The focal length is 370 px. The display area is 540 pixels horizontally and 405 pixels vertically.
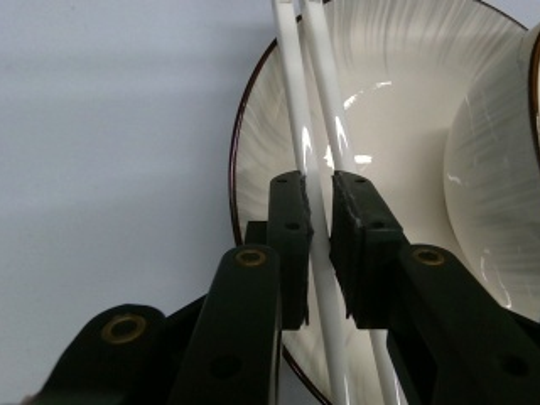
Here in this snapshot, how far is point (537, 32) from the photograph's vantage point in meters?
0.095

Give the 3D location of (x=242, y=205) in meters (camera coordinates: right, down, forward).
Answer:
(-0.008, 0.001, 0.108)

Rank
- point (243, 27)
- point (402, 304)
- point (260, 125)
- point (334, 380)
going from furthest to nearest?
point (243, 27) > point (260, 125) > point (334, 380) > point (402, 304)

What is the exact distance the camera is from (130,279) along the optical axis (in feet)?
0.409

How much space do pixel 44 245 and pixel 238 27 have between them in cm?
11.4

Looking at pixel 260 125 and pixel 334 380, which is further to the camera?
pixel 260 125

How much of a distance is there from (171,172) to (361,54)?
94 mm

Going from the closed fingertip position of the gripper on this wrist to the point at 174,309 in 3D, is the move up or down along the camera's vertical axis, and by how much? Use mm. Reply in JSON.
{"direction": "down", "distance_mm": 29}

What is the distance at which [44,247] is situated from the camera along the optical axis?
121 mm

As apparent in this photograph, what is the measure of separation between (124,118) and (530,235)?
13.5 centimetres

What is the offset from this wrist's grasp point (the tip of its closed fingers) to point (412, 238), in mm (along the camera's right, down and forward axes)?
(41, 7, 32)

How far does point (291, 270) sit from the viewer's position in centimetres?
7.7

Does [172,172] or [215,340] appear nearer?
[215,340]

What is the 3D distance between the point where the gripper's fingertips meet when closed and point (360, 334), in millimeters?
40

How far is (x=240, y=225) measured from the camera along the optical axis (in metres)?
0.098

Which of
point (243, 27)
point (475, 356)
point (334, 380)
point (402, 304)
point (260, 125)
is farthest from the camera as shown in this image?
point (243, 27)

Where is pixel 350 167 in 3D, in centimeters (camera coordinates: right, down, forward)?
(2.4, -1.0, 10.8)

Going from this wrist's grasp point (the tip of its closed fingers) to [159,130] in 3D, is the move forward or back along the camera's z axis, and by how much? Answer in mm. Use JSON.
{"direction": "forward", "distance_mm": 28}

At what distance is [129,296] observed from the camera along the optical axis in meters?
0.123

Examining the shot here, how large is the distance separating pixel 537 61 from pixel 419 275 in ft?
0.226

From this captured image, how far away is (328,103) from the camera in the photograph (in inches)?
4.40

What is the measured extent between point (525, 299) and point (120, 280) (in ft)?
0.409

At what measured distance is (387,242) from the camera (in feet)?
0.246

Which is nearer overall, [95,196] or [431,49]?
[95,196]

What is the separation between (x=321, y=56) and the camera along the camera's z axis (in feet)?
0.372

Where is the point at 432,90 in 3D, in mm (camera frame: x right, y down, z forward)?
(76, -53, 166)

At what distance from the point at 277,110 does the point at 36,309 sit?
101 millimetres
